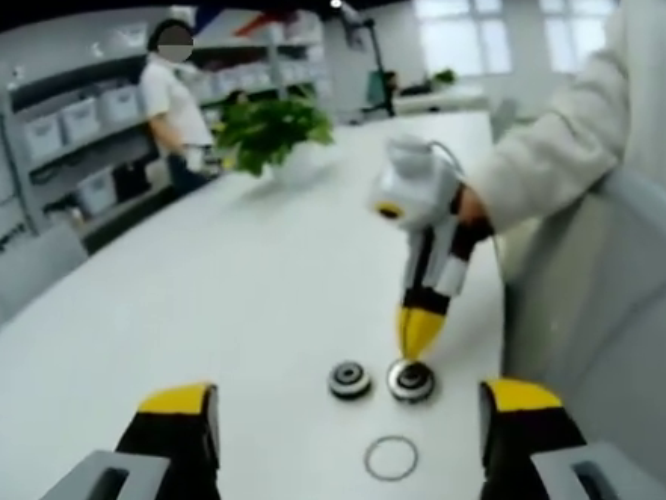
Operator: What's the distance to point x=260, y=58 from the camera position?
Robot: 326.0cm
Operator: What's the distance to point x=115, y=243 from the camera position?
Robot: 95.4cm
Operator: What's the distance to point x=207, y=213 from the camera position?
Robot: 95.4cm
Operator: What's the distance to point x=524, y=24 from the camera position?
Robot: 337.2cm
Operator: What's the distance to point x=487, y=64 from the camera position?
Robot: 397.0cm
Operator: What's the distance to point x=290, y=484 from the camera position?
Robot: 22.0cm
